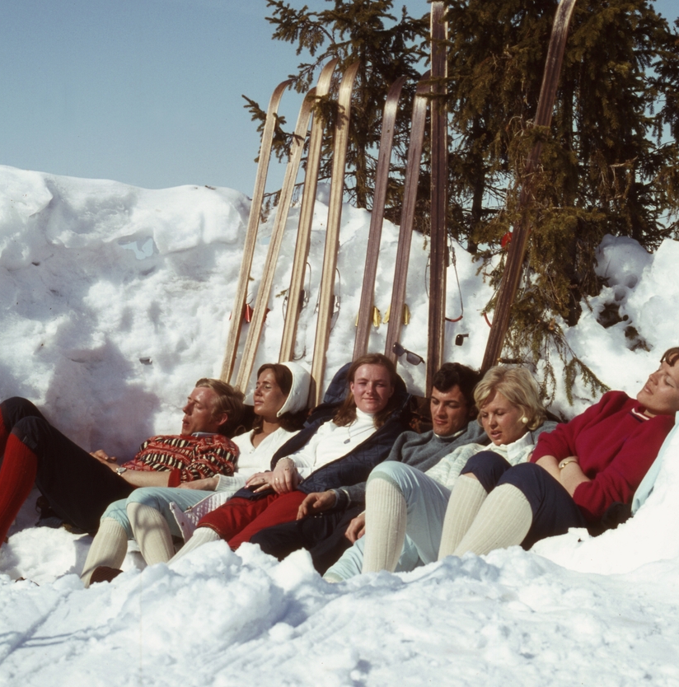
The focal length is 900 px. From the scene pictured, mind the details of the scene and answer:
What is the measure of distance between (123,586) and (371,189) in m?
3.89

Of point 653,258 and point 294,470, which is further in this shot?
point 653,258

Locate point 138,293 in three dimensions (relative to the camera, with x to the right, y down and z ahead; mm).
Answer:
(-1130, -281, 5077)

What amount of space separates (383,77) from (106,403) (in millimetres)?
2513

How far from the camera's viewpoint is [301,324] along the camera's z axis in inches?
202

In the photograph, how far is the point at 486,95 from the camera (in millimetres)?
4531

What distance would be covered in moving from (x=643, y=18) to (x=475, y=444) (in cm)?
224

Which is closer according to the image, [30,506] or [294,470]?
[294,470]

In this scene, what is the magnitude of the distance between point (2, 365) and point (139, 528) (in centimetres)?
147

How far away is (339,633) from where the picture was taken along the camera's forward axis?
75.0 inches

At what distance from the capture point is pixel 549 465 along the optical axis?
311cm

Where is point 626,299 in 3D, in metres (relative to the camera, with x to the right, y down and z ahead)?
(1.42, -0.22, 4.44)

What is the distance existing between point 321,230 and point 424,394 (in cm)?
136

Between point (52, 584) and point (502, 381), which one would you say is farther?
point (502, 381)

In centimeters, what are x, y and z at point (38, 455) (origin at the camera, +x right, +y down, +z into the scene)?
(-128, 48, 383)

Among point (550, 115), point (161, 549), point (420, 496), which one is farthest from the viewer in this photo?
point (550, 115)

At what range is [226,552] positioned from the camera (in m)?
2.23

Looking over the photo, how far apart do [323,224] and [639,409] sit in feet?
8.88

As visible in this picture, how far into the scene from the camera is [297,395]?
169 inches

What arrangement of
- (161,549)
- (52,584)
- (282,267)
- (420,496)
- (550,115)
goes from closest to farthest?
(52,584) → (420,496) → (161,549) → (550,115) → (282,267)

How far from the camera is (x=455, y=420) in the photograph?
3583 millimetres

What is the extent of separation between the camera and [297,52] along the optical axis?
5401 millimetres

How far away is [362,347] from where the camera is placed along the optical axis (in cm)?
464
